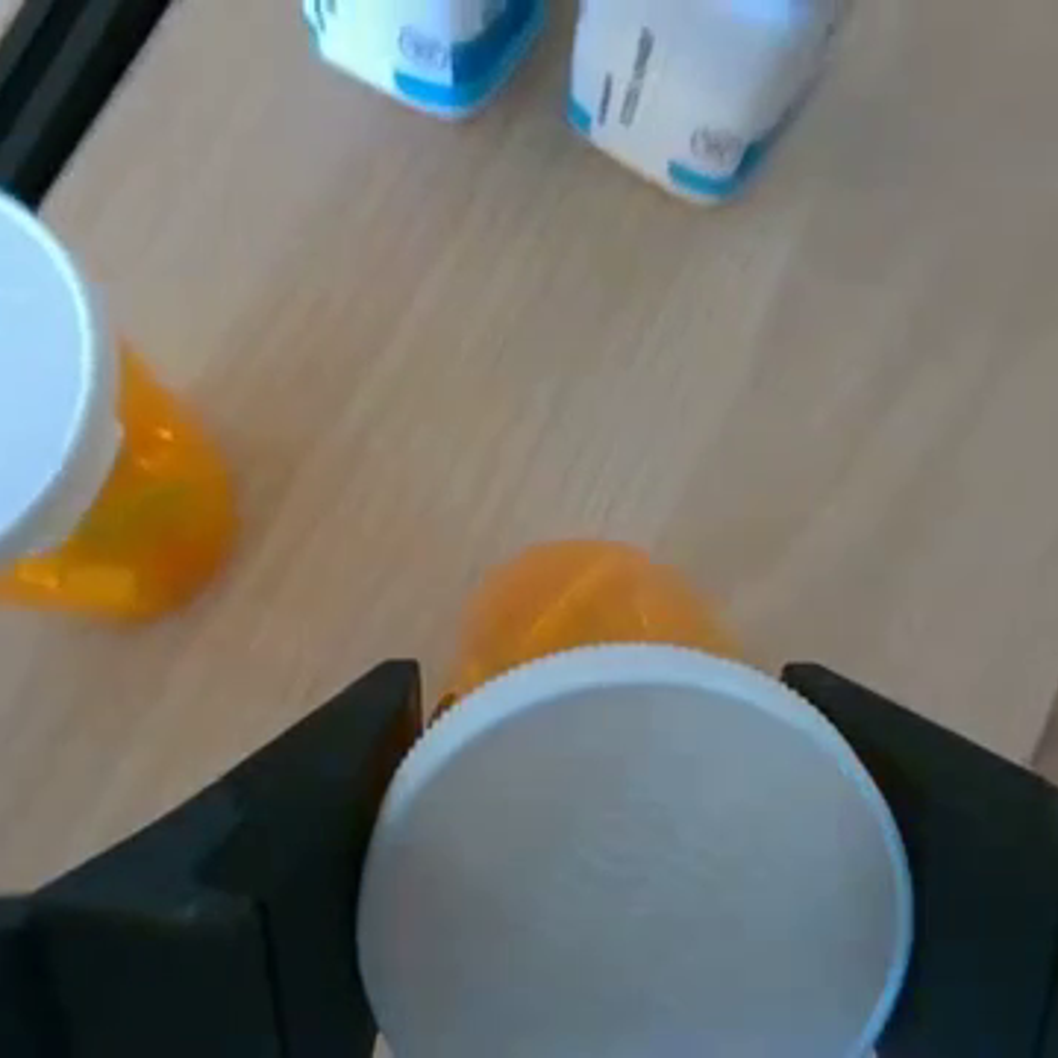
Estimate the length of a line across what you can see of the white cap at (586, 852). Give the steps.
Real size: about 4.1 cm
Edges: (368, 852), (903, 852)
Apparent size = 903 - 368 = 535 px
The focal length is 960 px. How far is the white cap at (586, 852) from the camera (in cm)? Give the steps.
Depth = focal length * real size / apparent size = 960 * 4.1 / 535 = 7.4 cm
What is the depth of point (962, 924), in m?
0.07
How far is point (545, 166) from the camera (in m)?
0.21
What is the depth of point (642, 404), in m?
0.19
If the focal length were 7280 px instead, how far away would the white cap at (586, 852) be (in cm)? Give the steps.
Depth = focal length * real size / apparent size = 7280 * 4.1 / 535 = 55.8 cm
